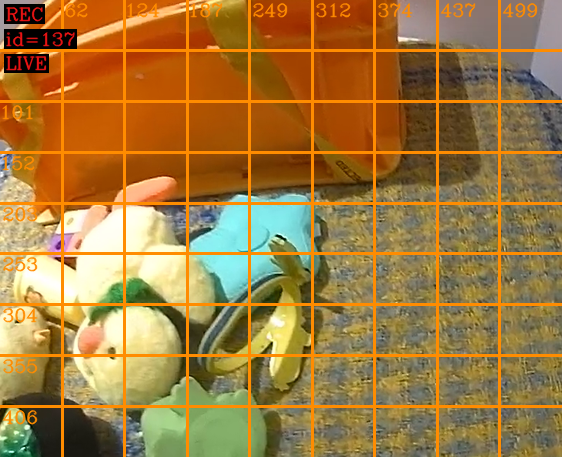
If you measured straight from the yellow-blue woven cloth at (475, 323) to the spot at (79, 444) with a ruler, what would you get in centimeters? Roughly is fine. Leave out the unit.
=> 19
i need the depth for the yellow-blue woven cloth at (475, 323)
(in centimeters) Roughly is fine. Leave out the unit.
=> 20
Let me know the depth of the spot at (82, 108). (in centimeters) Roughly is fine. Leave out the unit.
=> 26
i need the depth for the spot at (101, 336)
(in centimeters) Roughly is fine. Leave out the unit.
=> 20
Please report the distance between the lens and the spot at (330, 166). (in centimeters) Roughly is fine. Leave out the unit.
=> 27
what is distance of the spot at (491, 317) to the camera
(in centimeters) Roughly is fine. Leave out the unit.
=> 20
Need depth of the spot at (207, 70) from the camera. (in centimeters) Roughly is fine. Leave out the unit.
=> 24
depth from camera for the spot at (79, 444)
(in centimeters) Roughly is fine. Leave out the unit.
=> 19
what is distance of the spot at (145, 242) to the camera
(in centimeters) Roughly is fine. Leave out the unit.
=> 23
